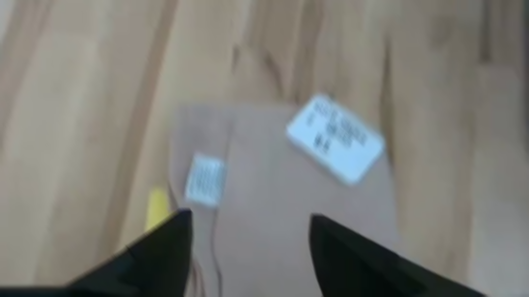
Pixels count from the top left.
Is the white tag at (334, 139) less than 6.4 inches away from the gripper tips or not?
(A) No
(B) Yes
(B)
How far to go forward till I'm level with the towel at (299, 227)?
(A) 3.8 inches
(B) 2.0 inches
(B)
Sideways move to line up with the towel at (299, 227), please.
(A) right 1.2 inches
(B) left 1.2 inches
(A)
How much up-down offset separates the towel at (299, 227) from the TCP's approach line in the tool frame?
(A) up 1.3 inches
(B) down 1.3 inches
(B)
